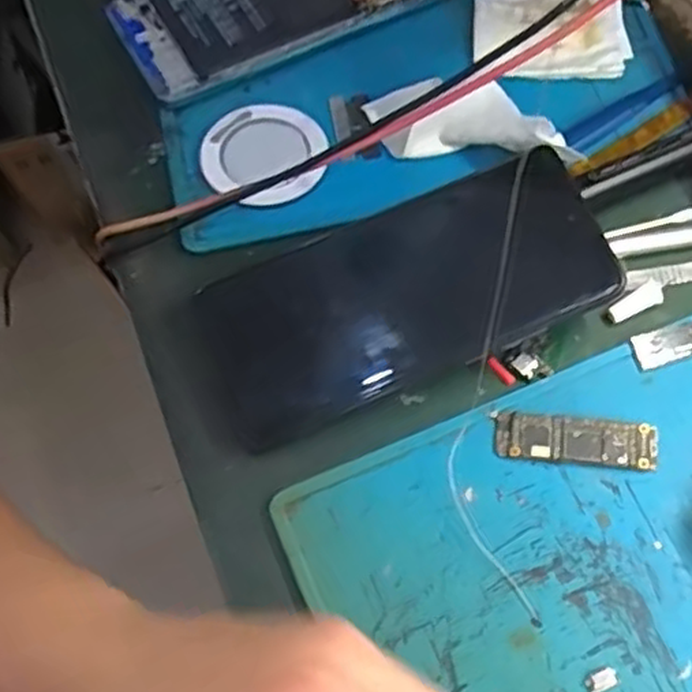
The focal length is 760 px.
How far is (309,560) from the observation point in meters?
0.281

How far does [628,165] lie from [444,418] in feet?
0.472

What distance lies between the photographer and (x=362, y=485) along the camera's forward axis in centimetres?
29.6

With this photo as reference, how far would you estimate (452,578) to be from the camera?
0.895 ft

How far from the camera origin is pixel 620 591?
0.865 feet

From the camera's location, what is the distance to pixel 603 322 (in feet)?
1.060

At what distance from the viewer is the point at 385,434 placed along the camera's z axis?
30.5cm

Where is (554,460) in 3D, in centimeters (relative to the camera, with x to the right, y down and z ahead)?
(8.3, 4.5, 28.9)

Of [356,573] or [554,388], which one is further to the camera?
[554,388]

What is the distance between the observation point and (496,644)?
0.852 feet

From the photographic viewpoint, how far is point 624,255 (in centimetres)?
33.1

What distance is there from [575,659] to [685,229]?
0.649ft

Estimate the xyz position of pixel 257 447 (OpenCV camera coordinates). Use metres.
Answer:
(-0.034, 0.041, 0.309)

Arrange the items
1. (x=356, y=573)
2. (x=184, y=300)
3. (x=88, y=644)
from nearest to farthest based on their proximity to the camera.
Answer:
1. (x=88, y=644)
2. (x=356, y=573)
3. (x=184, y=300)

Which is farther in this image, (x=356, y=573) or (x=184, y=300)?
(x=184, y=300)

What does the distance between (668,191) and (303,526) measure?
22.3cm

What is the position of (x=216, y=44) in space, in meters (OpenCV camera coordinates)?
(-0.059, -0.142, 0.404)

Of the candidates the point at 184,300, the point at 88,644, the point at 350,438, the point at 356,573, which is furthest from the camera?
the point at 184,300

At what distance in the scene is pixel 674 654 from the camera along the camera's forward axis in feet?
0.822

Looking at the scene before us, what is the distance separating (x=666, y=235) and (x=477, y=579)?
0.586 ft

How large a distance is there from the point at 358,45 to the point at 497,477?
0.235m

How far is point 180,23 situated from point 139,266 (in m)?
0.134
